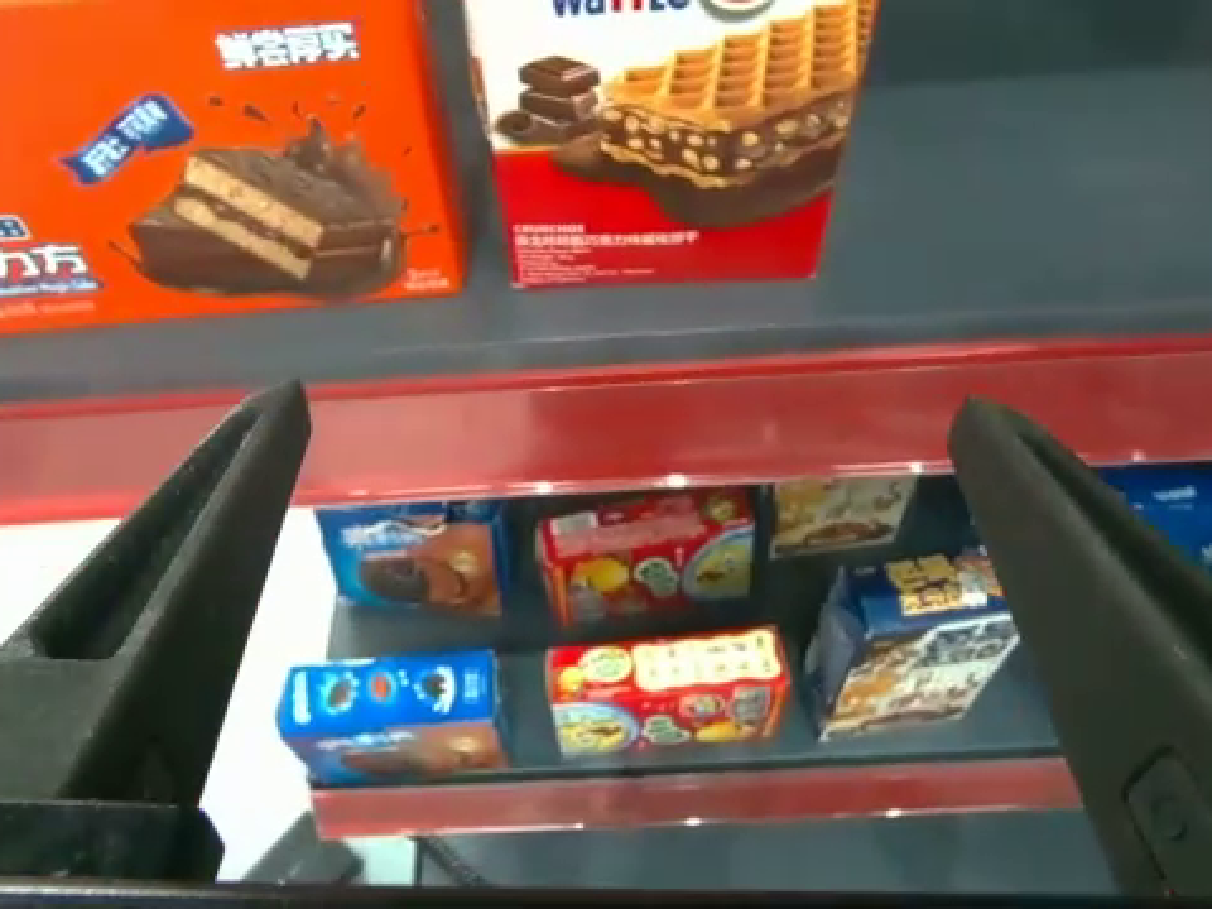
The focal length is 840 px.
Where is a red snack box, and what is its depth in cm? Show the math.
Pixel: (660, 693)
Edge pixels: (553, 704), (787, 680)
Apparent span = √((787 - 553)² + (704 - 680)²) = 235 px
Real span ≈ 14.1 cm
Depth = focal length · real span / apparent span = 840 · 14.1 / 235 = 50.4 cm
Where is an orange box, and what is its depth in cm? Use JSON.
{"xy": [94, 162], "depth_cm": 20.9}
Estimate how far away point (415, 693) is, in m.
0.503
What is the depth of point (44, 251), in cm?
23.0
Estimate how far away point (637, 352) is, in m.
0.234
